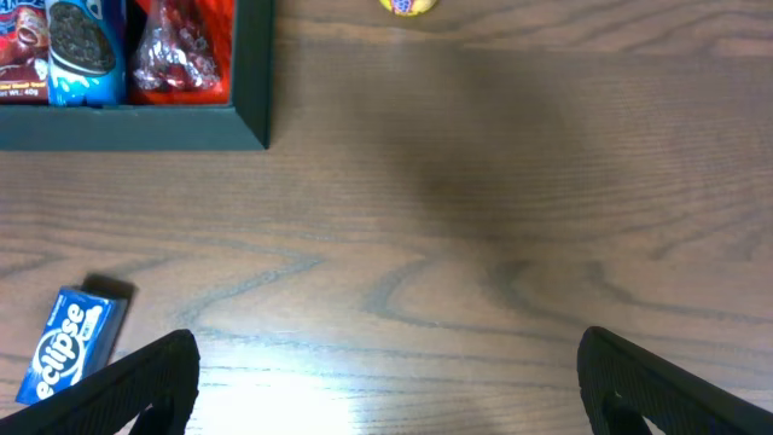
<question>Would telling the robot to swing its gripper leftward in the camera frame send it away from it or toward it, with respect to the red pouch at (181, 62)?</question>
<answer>toward it</answer>
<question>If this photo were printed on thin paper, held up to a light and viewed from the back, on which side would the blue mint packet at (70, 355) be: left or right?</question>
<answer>right</answer>
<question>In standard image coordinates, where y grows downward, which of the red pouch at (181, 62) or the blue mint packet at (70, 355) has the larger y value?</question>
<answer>the blue mint packet</answer>
